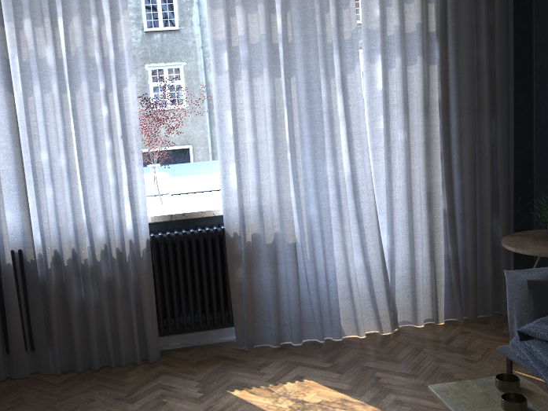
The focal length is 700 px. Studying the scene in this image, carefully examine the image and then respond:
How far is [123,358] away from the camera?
3.97 meters

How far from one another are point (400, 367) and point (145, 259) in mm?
1521

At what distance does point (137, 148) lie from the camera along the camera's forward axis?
3.86m

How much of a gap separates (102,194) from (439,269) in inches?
81.9

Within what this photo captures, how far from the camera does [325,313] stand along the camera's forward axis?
4235 millimetres

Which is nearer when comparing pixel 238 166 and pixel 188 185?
pixel 238 166

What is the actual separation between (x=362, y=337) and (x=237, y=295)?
2.63 ft

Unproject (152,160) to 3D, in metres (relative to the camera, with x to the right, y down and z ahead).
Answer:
(-0.72, -0.27, 4.10)

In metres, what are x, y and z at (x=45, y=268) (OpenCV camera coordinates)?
(-1.27, 0.35, 3.79)

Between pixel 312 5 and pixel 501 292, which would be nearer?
pixel 312 5

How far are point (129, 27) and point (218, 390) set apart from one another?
79.1 inches

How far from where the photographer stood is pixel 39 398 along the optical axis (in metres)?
3.61

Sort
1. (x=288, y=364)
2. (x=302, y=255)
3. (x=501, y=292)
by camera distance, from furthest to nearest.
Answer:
(x=501, y=292) > (x=302, y=255) > (x=288, y=364)

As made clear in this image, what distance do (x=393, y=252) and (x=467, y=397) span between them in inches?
82.8

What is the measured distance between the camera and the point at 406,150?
4204 mm

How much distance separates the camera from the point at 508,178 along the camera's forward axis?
4.36 metres

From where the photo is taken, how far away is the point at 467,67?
4189 mm

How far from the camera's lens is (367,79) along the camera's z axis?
162 inches

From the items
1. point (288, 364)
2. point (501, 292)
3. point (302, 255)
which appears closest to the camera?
point (288, 364)

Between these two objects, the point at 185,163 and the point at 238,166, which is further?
the point at 185,163

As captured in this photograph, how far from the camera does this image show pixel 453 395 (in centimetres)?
219

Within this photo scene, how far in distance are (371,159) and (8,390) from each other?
2447 mm

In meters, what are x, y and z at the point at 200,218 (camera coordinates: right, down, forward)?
(-0.44, 0.08, 4.18)
